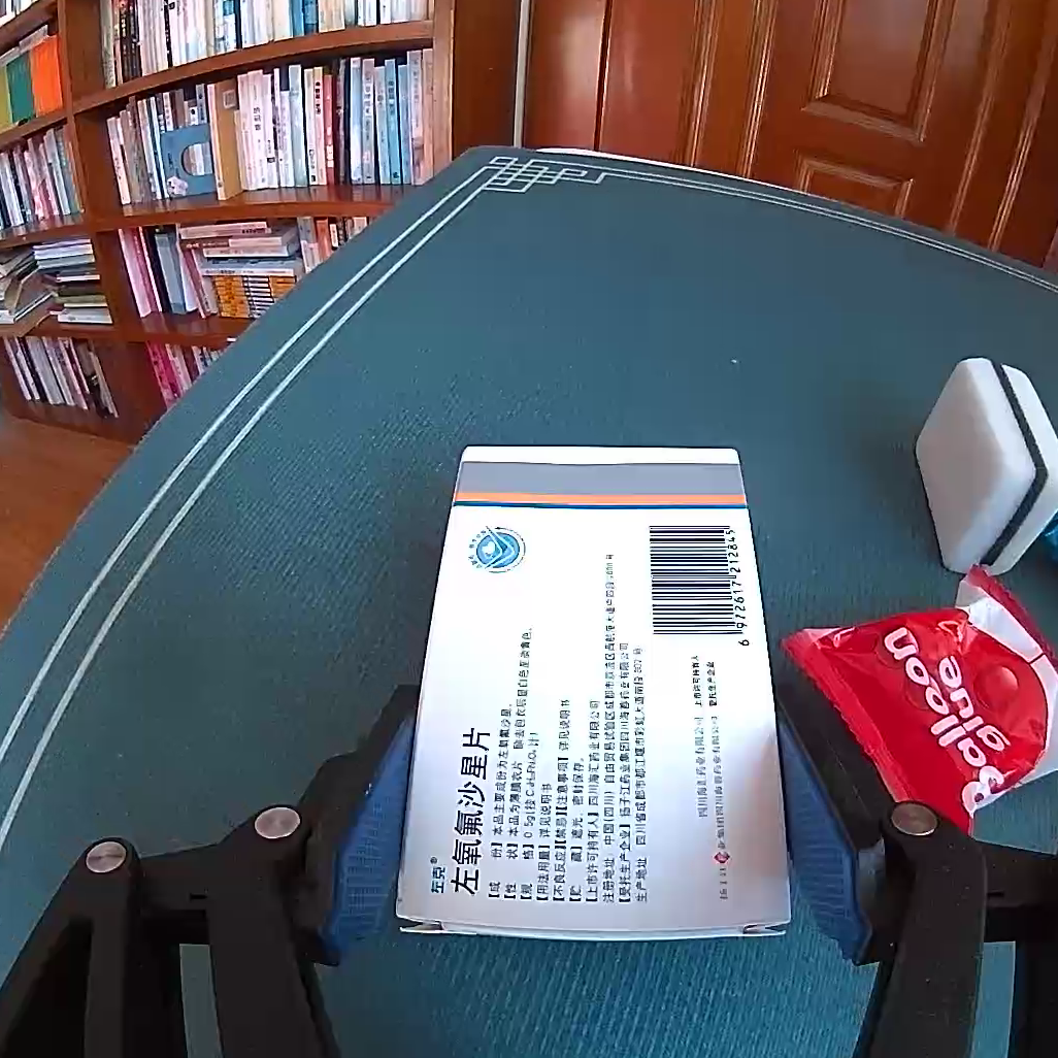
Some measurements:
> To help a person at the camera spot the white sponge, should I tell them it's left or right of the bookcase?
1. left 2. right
2. right
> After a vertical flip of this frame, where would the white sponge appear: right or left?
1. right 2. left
1. right
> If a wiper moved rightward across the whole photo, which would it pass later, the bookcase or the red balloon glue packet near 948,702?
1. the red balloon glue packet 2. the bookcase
1. the red balloon glue packet
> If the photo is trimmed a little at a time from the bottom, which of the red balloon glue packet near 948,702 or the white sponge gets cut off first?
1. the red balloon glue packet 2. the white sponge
1. the red balloon glue packet
